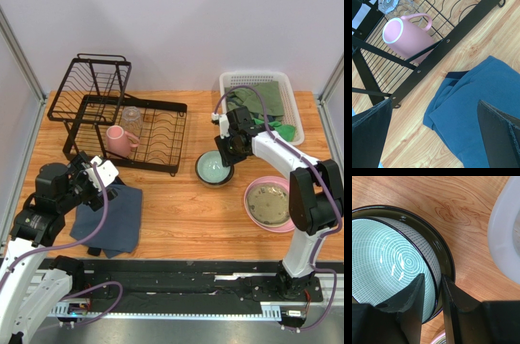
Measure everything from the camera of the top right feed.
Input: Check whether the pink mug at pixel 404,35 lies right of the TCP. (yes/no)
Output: No
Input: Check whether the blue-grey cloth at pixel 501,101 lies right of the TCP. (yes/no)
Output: Yes
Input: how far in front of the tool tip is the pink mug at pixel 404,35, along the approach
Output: 19.3cm
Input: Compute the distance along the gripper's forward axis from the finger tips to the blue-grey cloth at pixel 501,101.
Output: 7.3cm
